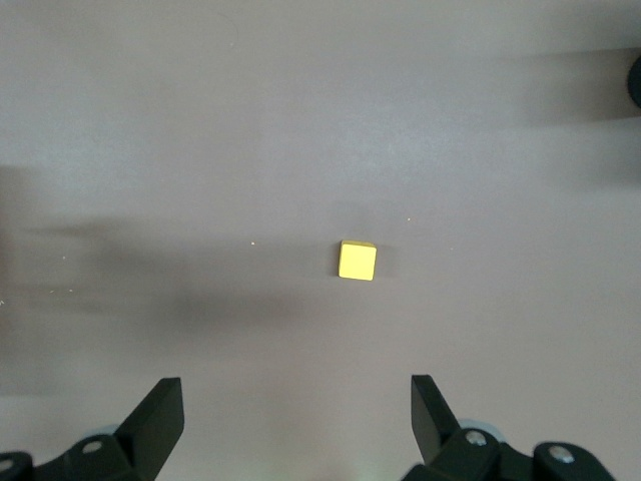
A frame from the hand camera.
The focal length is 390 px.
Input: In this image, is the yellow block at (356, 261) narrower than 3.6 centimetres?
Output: Nope
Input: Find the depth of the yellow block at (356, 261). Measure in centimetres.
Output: 56.9
